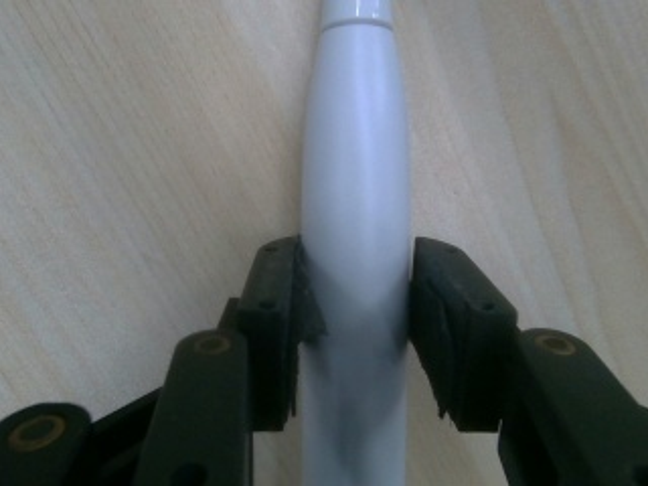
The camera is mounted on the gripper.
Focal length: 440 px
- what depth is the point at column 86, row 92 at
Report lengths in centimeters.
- approx. 10.6 cm
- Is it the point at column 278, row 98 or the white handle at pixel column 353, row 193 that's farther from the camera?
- the point at column 278, row 98
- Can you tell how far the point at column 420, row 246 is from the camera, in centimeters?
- approx. 9.5 cm
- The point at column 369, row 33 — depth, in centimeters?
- approx. 8.4 cm
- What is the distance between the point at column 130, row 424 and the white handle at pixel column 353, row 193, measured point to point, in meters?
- approx. 0.054 m
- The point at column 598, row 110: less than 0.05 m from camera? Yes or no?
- no
